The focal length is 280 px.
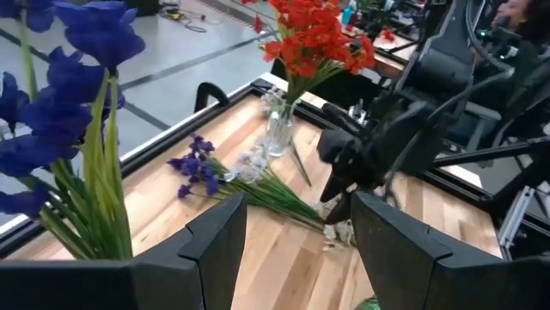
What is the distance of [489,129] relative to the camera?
1582 millimetres

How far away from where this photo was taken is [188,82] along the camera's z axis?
247.5 cm

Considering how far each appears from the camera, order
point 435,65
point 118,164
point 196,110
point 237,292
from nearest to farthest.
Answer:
point 118,164 < point 435,65 < point 237,292 < point 196,110

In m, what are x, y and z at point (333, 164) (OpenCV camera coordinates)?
(0.080, 0.011, 0.398)

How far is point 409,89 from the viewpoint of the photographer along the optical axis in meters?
0.342

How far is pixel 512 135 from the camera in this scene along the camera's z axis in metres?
1.605

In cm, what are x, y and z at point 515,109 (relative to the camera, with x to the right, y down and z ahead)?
(136.9, -27.3, 157.9)

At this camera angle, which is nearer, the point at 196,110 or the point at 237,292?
the point at 237,292

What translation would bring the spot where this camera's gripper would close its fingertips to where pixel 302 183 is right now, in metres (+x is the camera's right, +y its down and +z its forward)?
(0.047, 0.038, 0.496)

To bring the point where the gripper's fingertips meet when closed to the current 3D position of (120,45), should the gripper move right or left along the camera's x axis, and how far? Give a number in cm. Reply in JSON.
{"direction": "left", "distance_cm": 8.0}

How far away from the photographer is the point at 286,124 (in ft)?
1.946

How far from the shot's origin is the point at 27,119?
0.131 meters

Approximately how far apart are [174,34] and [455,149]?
3.002m

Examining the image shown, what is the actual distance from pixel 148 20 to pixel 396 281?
12.655 ft

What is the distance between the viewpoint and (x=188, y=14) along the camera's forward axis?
370.9 centimetres

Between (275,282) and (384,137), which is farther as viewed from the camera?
(275,282)

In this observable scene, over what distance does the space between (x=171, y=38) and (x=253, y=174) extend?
3042 millimetres

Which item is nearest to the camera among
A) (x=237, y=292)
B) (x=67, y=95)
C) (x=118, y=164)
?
(x=67, y=95)

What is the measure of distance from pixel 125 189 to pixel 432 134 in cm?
46.2

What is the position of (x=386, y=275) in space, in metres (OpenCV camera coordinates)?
(0.031, 0.034, 0.079)

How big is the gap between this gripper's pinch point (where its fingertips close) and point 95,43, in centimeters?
11.2

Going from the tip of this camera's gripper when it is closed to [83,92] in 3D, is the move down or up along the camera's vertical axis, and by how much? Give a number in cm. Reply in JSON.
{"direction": "up", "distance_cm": 5.1}

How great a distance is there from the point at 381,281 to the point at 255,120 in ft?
2.192

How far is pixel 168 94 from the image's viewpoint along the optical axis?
2.253m

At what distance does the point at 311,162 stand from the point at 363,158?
30.4 centimetres

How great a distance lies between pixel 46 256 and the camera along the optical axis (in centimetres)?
35.7

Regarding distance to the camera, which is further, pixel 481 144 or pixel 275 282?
pixel 481 144
